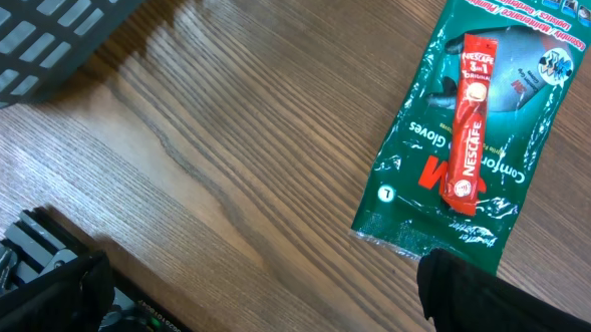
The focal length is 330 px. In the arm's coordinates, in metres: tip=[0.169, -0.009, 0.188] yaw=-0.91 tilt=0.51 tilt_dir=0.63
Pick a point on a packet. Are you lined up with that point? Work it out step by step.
Packet: pixel (518, 7)
Where the gripper would land: (266, 200)
Error right in the image ≈ 0.223 m
Error up in the image ≈ 0.174 m
Image right, in the arm's axes = (cos(yaw), sin(yaw)) = (cos(-0.91), sin(-0.91)) = (0.614, -0.790)
Image up, in the arm's axes = (-sin(yaw), cos(yaw)) = (0.790, 0.614)
Move = error right * image right + error up * image up = 0.223 * (0.614, -0.790) + 0.174 * (0.790, 0.614) = (0.274, -0.069) m
Target = tip + move = (0.169, -0.009) + (0.274, -0.069) = (0.443, -0.078) m
Length of the move = sqrt(0.274^2 + (-0.069)^2) = 0.283 m
Lined up (within 0.02 m)? 0.283 >= 0.02, so no
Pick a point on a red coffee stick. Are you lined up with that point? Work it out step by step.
Red coffee stick: pixel (481, 46)
Where the gripper would land: (266, 200)
Error right in the image ≈ 0.189 m
Error up in the image ≈ 0.138 m
Image right, in the arm's axes = (cos(yaw), sin(yaw)) = (cos(-0.91), sin(-0.91)) = (0.614, -0.790)
Image up, in the arm's axes = (-sin(yaw), cos(yaw)) = (0.790, 0.614)
Move = error right * image right + error up * image up = 0.189 * (0.614, -0.790) + 0.138 * (0.790, 0.614) = (0.225, -0.065) m
Target = tip + move = (0.169, -0.009) + (0.225, -0.065) = (0.394, -0.074) m
Length of the move = sqrt(0.225^2 + (-0.065)^2) = 0.234 m
Lined up (within 0.02 m)? 0.234 >= 0.02, so no
